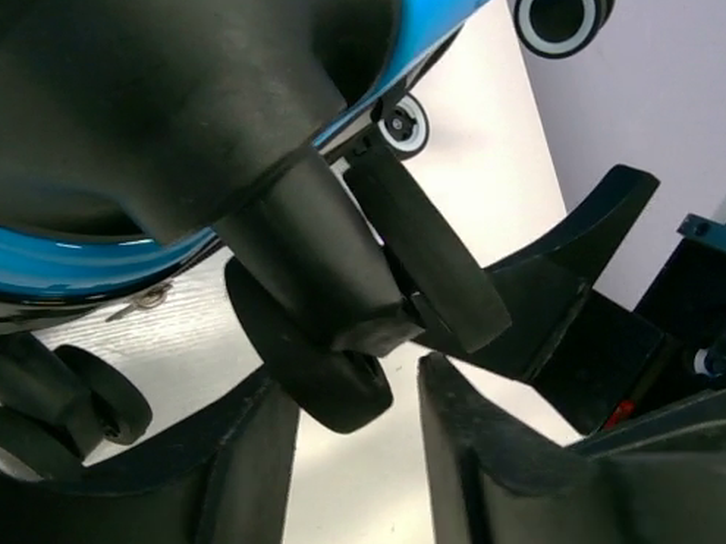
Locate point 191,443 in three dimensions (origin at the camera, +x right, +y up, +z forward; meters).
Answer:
(-0.025, -0.025, 0.084)

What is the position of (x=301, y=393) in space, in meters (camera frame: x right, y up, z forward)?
(-0.014, -0.027, 0.127)

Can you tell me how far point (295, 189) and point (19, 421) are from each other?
0.188 metres

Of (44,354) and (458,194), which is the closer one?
(44,354)

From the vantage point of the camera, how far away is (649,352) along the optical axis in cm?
20.4

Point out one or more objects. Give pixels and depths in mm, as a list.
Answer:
- black caster (320, 367): 125 mm

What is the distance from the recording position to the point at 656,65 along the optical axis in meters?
0.681

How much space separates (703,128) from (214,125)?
0.711 m

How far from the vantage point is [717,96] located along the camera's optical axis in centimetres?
64.1

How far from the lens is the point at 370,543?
1.228 feet

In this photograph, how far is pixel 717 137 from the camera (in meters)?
0.644

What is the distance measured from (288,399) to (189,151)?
64 mm

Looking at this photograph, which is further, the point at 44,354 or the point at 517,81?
the point at 517,81

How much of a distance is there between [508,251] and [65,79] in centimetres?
54.7

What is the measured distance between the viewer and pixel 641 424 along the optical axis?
0.134 metres

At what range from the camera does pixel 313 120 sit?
0.346ft

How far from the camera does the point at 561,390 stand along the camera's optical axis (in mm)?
228

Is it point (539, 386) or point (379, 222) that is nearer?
point (379, 222)
